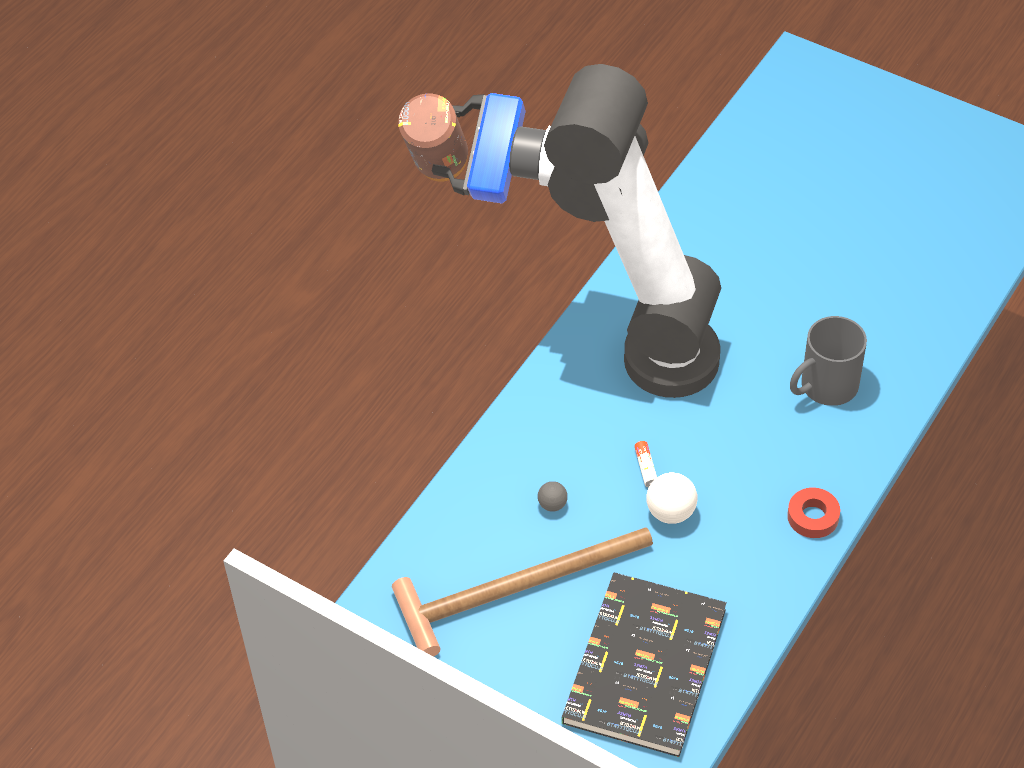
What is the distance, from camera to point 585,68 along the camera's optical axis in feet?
8.462

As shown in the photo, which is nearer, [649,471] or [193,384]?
[649,471]

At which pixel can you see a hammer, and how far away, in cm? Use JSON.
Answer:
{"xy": [505, 586], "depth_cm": 265.0}

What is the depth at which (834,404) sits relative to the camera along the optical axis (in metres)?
2.839

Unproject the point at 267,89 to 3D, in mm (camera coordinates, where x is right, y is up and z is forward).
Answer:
(-521, 627, 4410)

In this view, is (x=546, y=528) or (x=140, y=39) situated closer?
(x=546, y=528)

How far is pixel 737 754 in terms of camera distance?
11.232 feet

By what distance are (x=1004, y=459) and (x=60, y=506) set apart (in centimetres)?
172.0

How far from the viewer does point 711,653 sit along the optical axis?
2608mm

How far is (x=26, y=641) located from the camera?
3.593 metres

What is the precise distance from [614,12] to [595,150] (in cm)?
206.8

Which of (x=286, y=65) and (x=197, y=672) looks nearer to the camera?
(x=197, y=672)

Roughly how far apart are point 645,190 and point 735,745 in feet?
3.898

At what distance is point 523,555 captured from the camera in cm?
270.6

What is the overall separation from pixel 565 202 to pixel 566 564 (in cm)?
46.5

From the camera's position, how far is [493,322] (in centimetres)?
400.2

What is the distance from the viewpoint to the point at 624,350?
2.871 metres

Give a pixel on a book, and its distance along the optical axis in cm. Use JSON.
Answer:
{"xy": [645, 664], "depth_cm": 258.1}

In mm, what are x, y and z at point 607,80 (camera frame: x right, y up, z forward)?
(118, 374, 2553)
